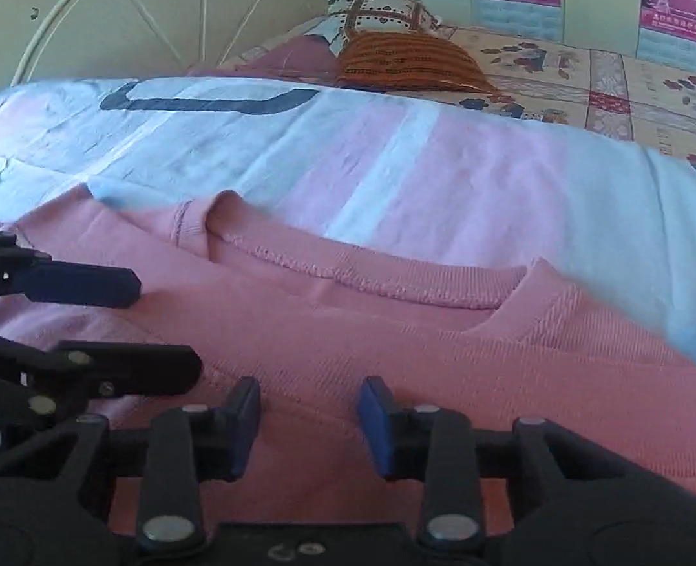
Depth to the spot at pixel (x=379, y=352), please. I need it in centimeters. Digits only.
18.1
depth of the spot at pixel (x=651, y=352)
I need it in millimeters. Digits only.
168
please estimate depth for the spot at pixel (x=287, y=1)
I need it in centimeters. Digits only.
154.1
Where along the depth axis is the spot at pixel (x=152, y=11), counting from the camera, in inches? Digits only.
41.4
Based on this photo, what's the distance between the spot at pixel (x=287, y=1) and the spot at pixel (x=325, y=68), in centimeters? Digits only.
63.3
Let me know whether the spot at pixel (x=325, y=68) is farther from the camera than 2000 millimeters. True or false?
false
